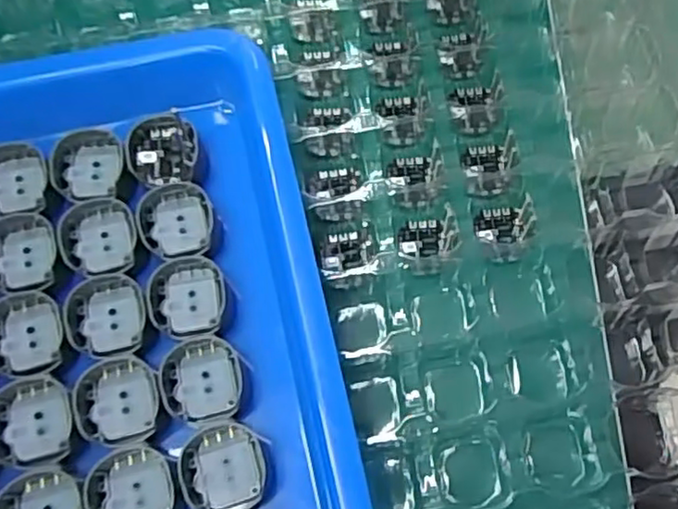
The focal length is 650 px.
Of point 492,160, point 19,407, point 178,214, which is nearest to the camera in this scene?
point 19,407

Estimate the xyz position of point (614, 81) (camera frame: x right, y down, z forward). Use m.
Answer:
(0.126, -0.079, 0.284)

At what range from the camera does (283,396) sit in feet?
0.735

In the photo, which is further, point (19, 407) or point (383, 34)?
point (383, 34)

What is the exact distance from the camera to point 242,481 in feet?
0.682

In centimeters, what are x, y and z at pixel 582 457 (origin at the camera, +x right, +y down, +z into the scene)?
(9.1, 7.6, 22.8)

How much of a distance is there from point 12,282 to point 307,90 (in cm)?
13.9

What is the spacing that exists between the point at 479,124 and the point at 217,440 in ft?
0.556

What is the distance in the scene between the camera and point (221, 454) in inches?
8.38

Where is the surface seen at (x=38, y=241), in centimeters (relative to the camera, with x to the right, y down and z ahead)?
(-10.2, -0.4, 25.0)

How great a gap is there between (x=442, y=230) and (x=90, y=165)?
0.441 ft

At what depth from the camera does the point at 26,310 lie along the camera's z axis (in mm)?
240

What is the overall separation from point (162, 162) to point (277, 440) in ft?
0.363

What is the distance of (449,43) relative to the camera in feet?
0.999

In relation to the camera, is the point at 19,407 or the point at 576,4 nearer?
the point at 19,407

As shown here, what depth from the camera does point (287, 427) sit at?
221mm

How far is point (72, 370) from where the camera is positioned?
8.98 inches

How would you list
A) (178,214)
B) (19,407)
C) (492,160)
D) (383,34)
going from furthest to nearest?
(383,34) → (492,160) → (178,214) → (19,407)

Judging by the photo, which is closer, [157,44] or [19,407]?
[19,407]

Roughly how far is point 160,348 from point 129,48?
0.113 m

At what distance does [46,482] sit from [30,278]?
70mm

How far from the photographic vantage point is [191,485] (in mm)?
208

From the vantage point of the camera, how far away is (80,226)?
250 mm
